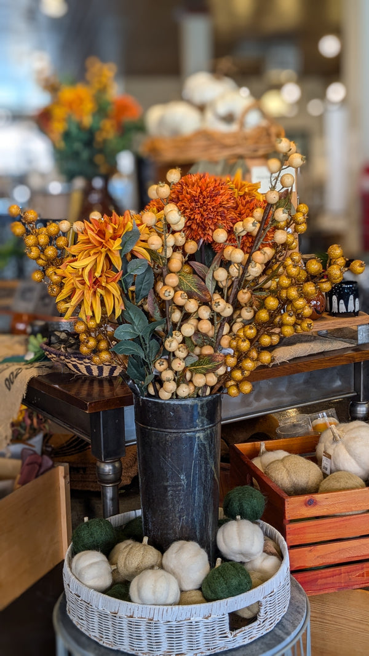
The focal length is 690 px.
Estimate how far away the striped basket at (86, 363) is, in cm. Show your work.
Opposite edges: (41, 347), (121, 372)
Physical span ≈ 16.0 cm
Span in the image = √((121 - 41)² + (372 - 347)²) = 84 px
Depth = focal length × physical span / span in the image = 690 × 16.0 / 84 = 131.4 cm
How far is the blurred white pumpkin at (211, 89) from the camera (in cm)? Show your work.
Opposite edges: (185, 100), (228, 77)
Physical span ≈ 22.0 cm
Span in the image = √((228 - 185)² + (100 - 77)²) = 49 px
Depth = focal length × physical span / span in the image = 690 × 22.0 / 49 = 309.8 cm
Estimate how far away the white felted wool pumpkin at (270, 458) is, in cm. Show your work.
Opposite edges: (261, 442), (287, 455)
Physical span ≈ 5.2 cm
Span in the image = √((287 - 261)² + (455 - 442)²) = 29 px
Depth = focal length × physical span / span in the image = 690 × 5.2 / 29 = 123.7 cm
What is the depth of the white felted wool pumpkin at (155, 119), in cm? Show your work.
Opposite edges: (157, 104), (150, 136)
Physical span ≈ 16.1 cm
Span in the image = √((157 - 150)² + (136 - 104)²) = 33 px
Depth = focal length × physical span / span in the image = 690 × 16.1 / 33 = 336.6 cm
